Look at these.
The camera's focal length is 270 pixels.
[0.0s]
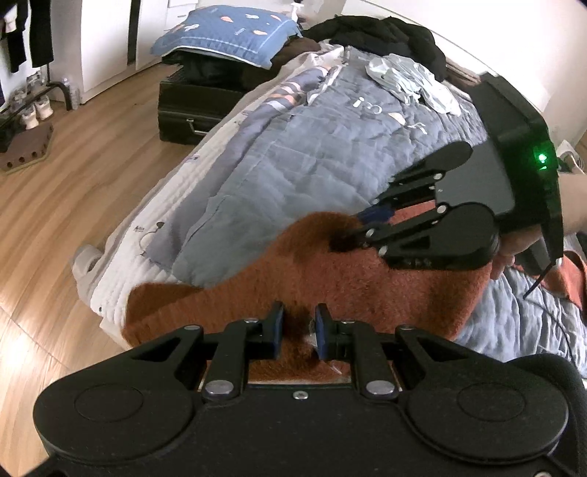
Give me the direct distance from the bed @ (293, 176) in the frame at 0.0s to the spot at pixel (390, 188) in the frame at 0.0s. 0.127 m
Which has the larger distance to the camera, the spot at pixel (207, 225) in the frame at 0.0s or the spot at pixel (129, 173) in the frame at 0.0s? the spot at pixel (129, 173) in the frame at 0.0s
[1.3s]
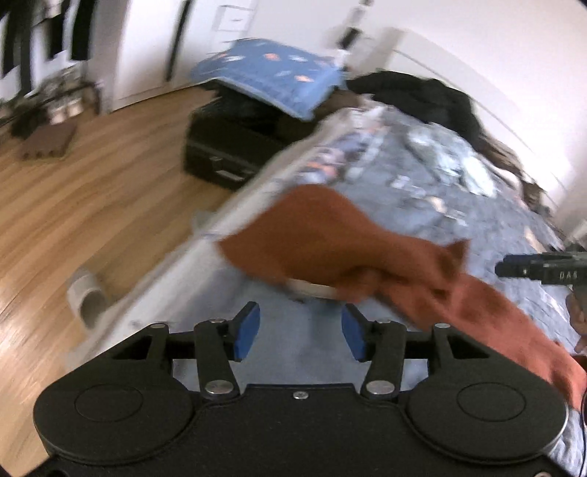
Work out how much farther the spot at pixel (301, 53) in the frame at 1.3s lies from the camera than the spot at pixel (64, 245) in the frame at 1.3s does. 0.234 m
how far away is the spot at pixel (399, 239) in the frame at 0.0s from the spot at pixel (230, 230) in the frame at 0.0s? 0.144 m
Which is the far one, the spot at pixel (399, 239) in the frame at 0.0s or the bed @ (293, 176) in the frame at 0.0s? the bed @ (293, 176) in the frame at 0.0s
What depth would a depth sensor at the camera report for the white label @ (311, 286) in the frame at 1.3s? 0.251 m
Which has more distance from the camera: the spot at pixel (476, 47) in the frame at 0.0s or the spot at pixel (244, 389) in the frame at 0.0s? the spot at pixel (476, 47) in the frame at 0.0s
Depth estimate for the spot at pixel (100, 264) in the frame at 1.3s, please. 0.636 m
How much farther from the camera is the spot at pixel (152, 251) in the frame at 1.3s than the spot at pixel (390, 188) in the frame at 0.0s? 0.510 m
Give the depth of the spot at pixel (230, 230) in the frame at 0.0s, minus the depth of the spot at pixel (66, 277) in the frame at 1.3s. -0.316 m
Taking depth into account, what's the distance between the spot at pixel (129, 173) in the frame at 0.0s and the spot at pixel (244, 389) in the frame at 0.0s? 1.039 m
